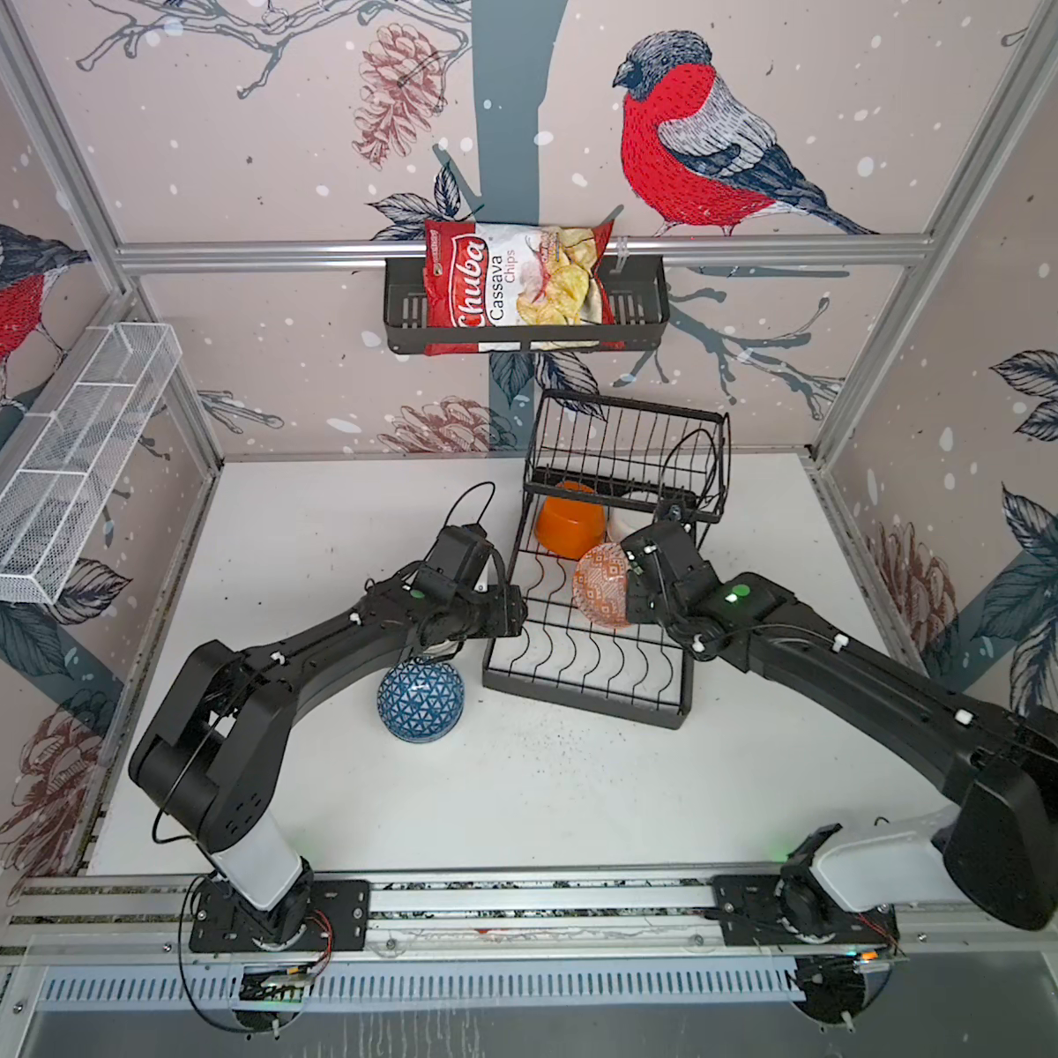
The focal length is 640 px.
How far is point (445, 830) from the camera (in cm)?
81.6
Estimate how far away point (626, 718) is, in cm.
88.9
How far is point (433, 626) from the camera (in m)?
0.66
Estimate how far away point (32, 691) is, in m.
0.80
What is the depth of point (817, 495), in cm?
119.8
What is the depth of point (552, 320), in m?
0.90
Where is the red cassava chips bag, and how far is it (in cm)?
(477, 275), 87.9 cm
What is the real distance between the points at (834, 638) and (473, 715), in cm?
52.5
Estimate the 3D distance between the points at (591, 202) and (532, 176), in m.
0.09
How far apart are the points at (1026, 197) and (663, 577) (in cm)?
68.4
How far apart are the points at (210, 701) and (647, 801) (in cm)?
58.9
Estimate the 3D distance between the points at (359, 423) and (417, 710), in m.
0.58
